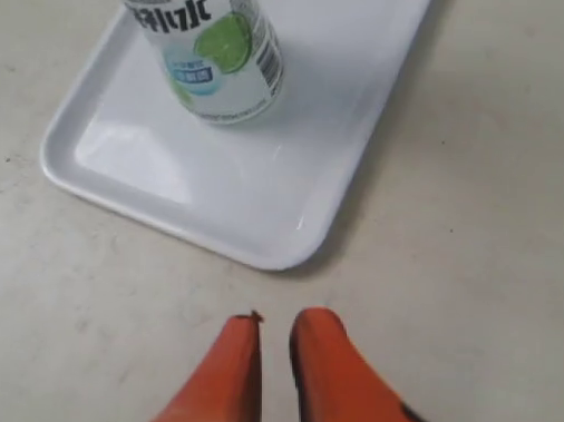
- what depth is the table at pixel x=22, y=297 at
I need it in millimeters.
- It's roughly 336 mm from the lens.
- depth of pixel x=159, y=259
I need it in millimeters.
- It's 330 mm away.
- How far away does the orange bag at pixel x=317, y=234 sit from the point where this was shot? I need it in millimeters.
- I don't see an orange bag.
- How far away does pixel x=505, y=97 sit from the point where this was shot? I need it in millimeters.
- It's about 338 mm away.
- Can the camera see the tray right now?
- yes
